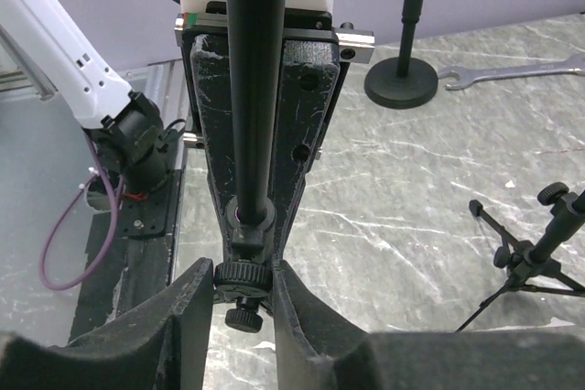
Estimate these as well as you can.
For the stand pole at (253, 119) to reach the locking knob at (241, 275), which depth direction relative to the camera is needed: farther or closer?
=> Farther.
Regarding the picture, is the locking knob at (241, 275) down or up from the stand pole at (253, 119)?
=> Down.
